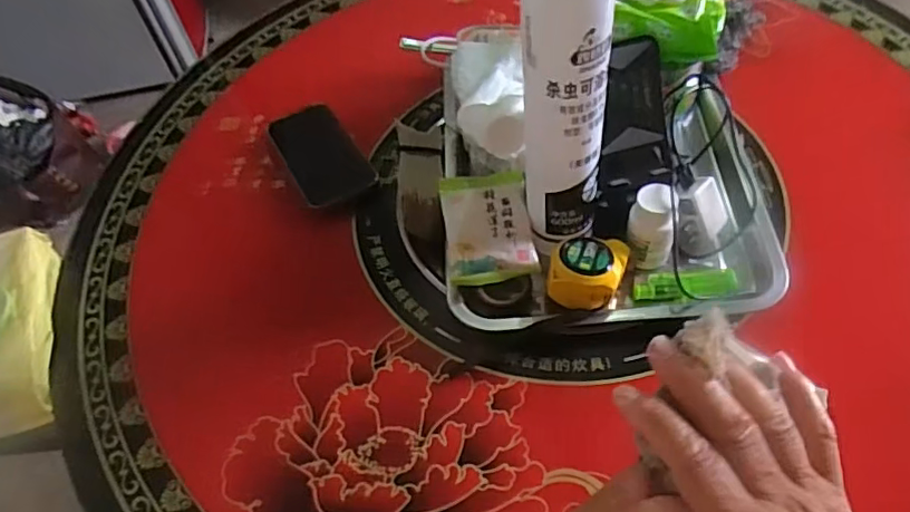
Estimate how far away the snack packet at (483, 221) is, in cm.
53.6
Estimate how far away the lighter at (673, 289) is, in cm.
53.2
